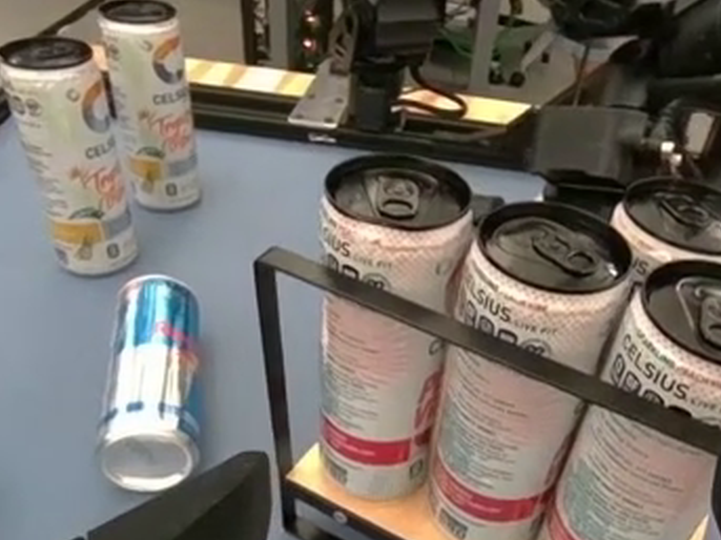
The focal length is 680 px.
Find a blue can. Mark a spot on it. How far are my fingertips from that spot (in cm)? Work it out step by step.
Where the fingertips would meet: at (494, 482), depth ≈ 11.0 cm
Blue can: at (152, 406), depth ≈ 35.6 cm
Forward = object depth - fingertip depth = 35.6 - 11.0 = 24.6 cm
Right of the fingertips ≈ -15.7 cm
Down from the fingertips ≈ 0.3 cm
Total distance = sqrt(forward^2 + right^2 + down^2) = sqrt(24.6^2 + (-15.7)^2 + 0.3^2) = 29.2 cm
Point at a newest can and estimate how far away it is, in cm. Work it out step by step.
Position in the image: (49, 72)
Edge pixels: (40, 38), (110, 271)
Size in pixels = sqrt((110 - 40)^2 + (271 - 38)^2) = 243 px
True size ≈ 15.7 cm
Distance from the camera = focal length * true size / size in pixels = 680 * 15.7 / 243 = 43.9 cm
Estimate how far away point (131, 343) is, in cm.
39.1
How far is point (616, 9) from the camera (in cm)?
39.7
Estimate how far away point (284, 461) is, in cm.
33.1
